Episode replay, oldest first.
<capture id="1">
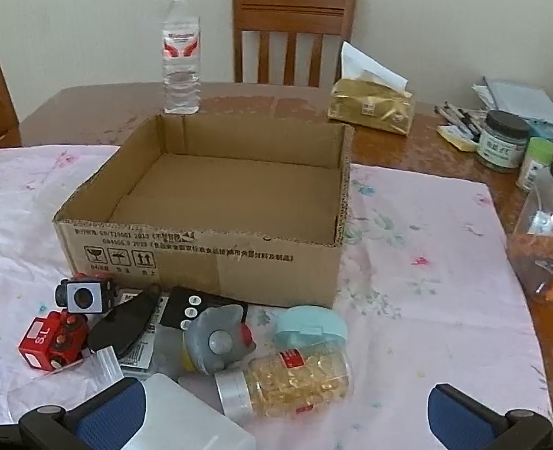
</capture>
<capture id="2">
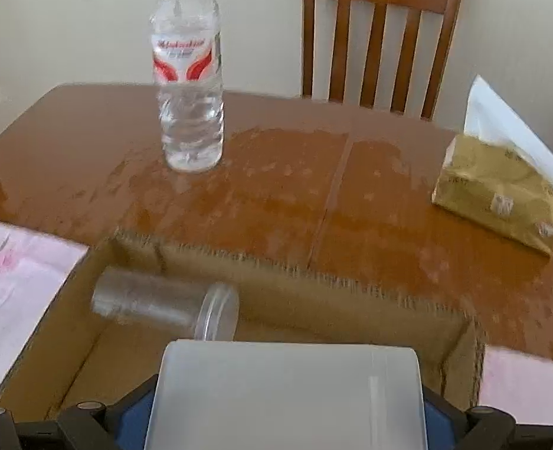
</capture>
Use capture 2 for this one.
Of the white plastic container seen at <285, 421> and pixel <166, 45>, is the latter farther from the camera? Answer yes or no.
Yes
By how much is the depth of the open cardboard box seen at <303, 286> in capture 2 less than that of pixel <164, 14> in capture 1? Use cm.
110
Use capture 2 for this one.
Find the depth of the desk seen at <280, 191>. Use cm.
43
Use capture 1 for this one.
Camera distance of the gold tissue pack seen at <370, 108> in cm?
67
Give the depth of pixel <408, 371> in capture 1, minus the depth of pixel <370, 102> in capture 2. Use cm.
-79
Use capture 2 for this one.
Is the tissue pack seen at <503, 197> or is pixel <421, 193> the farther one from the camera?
pixel <421, 193>
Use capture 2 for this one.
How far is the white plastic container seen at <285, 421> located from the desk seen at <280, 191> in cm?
33
